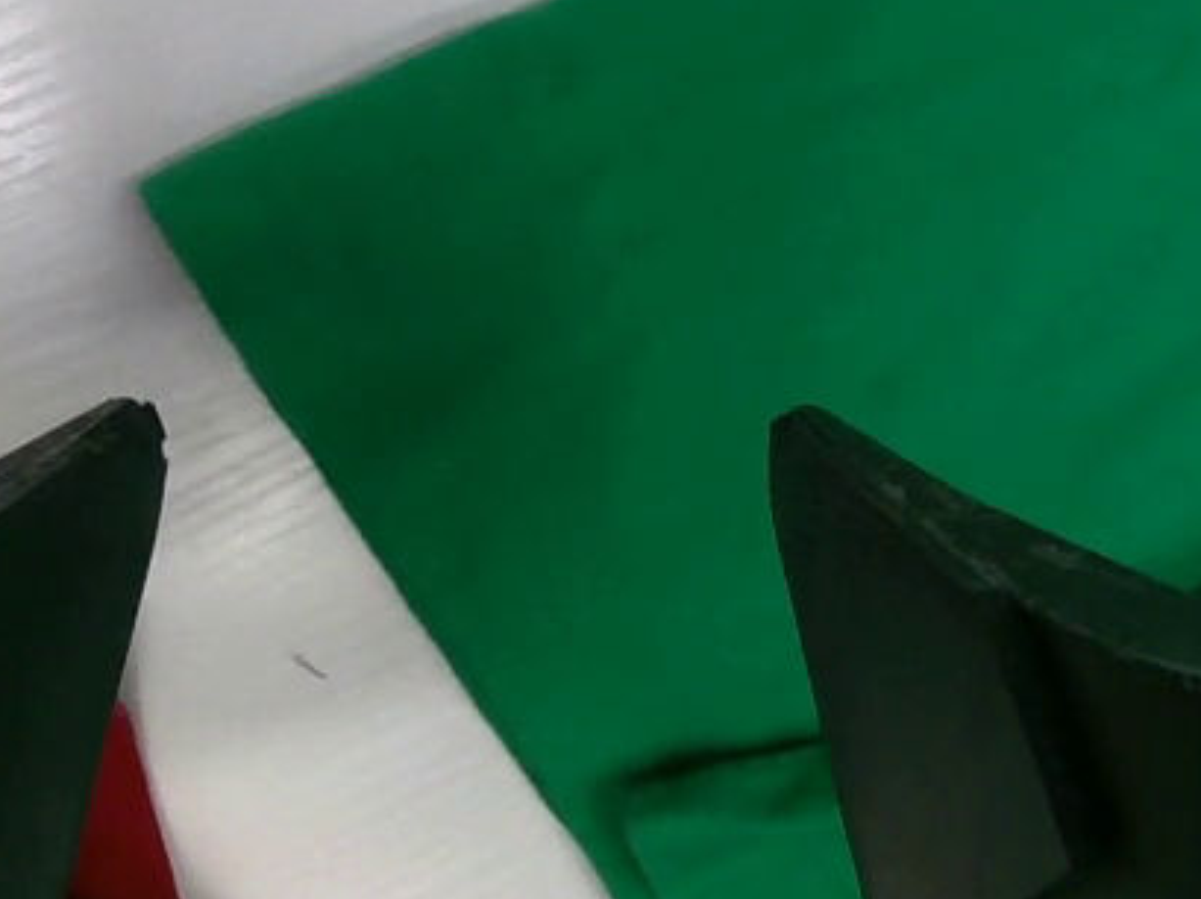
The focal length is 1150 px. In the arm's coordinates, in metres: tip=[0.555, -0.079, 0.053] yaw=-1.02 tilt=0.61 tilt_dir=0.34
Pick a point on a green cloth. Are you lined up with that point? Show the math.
Green cloth: at (1014, 151)
Going straight down, the gripper lands at: (442, 331)
Error right in the picture: about 0.093 m
Error up in the picture: about 0.025 m
Picture right, in the arm's axes = (cos(yaw), sin(yaw)) = (cos(-1.02), sin(-1.02)) = (0.523, -0.852)
Picture up, in the arm's axes = (-sin(yaw), cos(yaw)) = (0.852, 0.523)
Move = error right * picture right + error up * picture up = 0.093 * (0.523, -0.852) + 0.025 * (0.852, 0.523) = (0.070, -0.066) m
New position = tip + move = (0.555, -0.079) + (0.070, -0.066) = (0.625, -0.145) m
Distance to move = sqrt(0.070^2 + (-0.066)^2) = 0.096 m
Lined up (within 0.02 m)? 0.096 >= 0.02, so no
